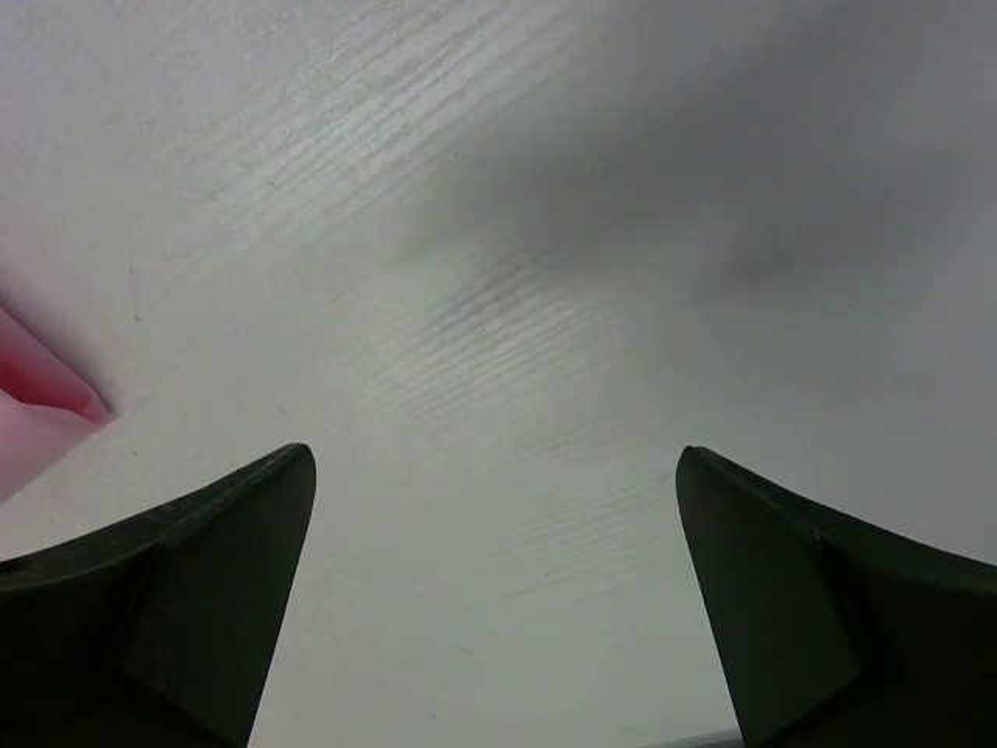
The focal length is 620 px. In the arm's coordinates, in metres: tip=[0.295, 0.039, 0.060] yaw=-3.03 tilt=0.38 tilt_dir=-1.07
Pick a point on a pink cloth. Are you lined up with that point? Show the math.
Pink cloth: at (50, 409)
Going straight down, the gripper lands at: (512, 343)
Error right in the picture ≈ -0.168 m
Error up in the picture ≈ -0.032 m
Picture right, in the arm's axes = (cos(yaw), sin(yaw)) = (cos(-3.03), sin(-3.03)) = (-0.994, -0.111)
Picture up, in the arm's axes = (-sin(yaw), cos(yaw)) = (0.111, -0.994)
Move = error right × picture right + error up × picture up = -0.168 × (-0.994, -0.111) + (-0.032) × (0.111, -0.994) = (0.163, 0.050) m
New position = tip + move = (0.295, 0.039) + (0.163, 0.050) = (0.458, 0.089) m
Distance to move = √(0.163² + 0.050²) = 0.170 m
Lined up (within 0.02 m)? 0.170 ≥ 0.02, so no
